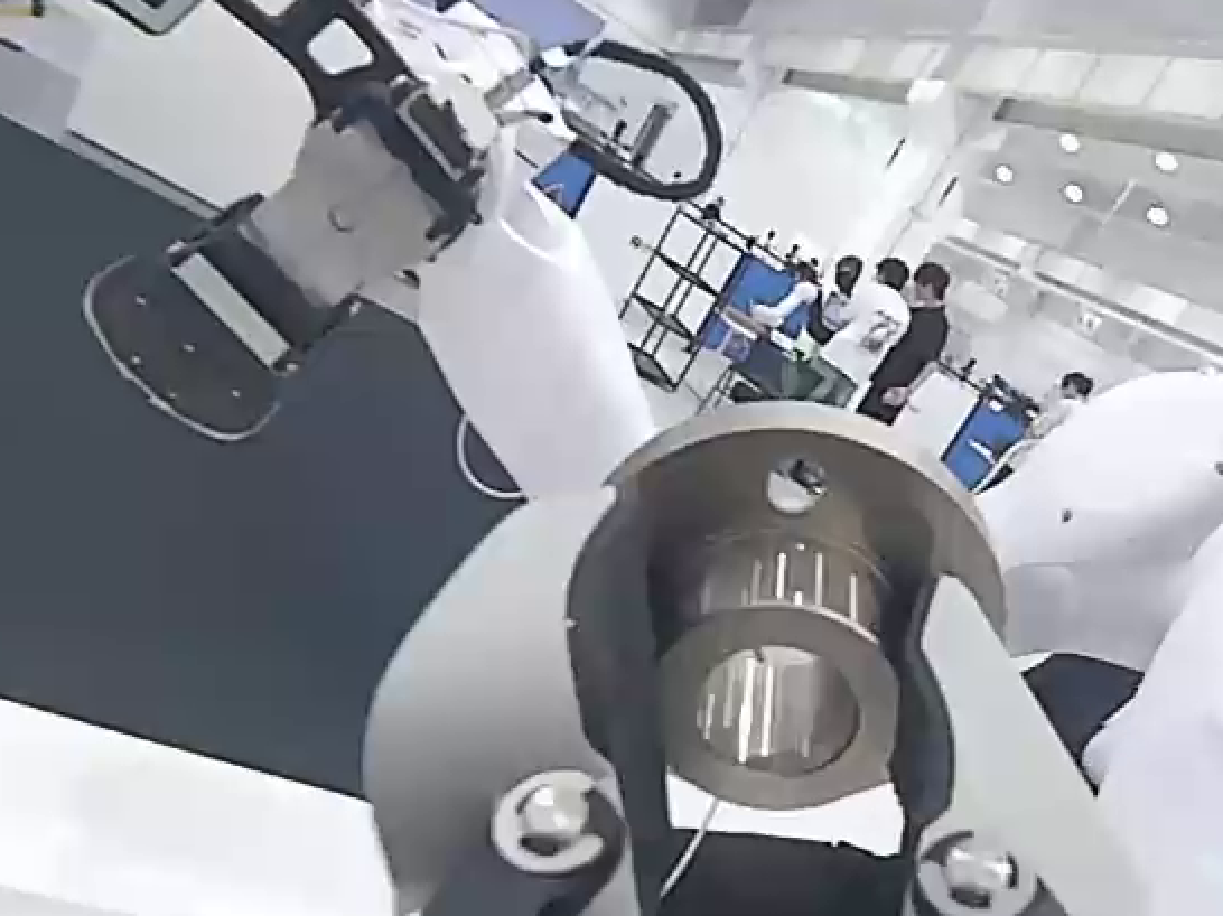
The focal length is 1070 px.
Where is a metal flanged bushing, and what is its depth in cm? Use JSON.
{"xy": [798, 534], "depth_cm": 13.3}
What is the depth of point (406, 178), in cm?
33.9
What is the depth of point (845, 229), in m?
7.04
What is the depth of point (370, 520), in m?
1.21
